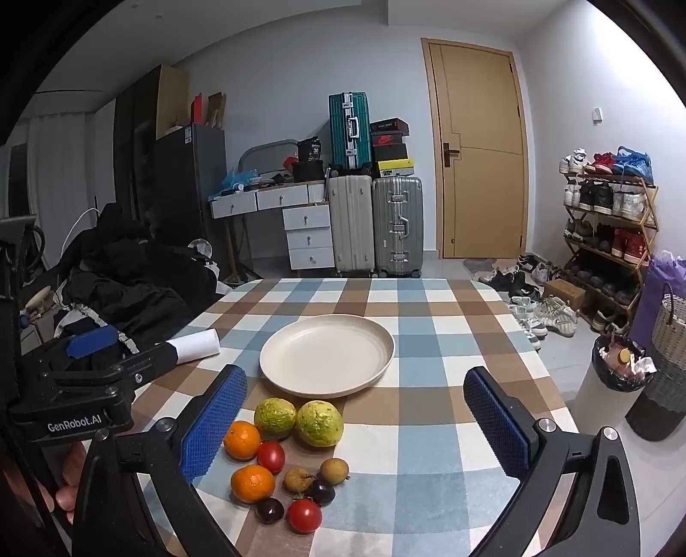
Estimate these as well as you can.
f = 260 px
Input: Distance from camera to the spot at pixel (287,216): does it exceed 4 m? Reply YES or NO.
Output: NO
